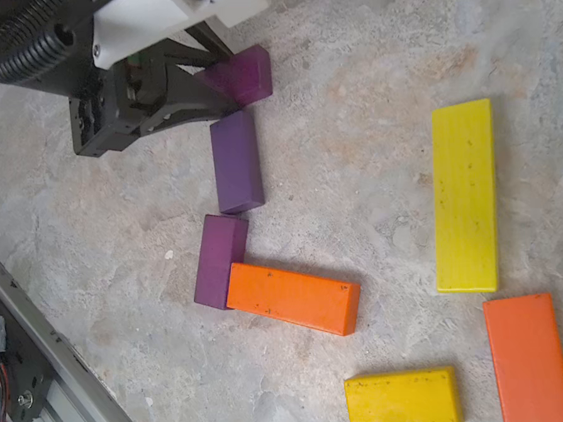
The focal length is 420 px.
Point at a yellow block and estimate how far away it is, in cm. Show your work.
Pixel: (465, 168)
Endpoints: (461, 104), (468, 291)
Size in pixels = √((468 - 461)² + (291 - 104)²) = 187 px
Actual size ≈ 9.0 cm
Depth = focal length · actual size / size in pixels = 420 · 9.0 / 187 = 20.2 cm
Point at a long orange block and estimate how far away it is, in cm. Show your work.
Pixel: (293, 297)
Endpoints: (288, 321), (297, 273)
Size in pixels = √((297 - 288)² + (321 - 273)²) = 49 px
Actual size ≈ 2.9 cm
Depth = focal length · actual size / size in pixels = 420 · 2.9 / 49 = 24.9 cm
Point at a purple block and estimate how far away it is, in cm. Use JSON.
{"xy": [222, 250], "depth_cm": 29.5}
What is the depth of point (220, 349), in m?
0.311
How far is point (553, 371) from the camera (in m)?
0.192
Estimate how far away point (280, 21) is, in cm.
29.8
